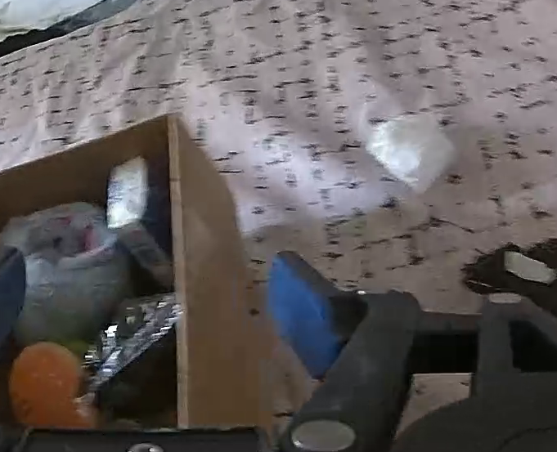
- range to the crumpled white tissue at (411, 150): 34.6 cm.
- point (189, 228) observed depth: 26.6 cm.
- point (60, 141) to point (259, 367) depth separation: 19.2 cm.
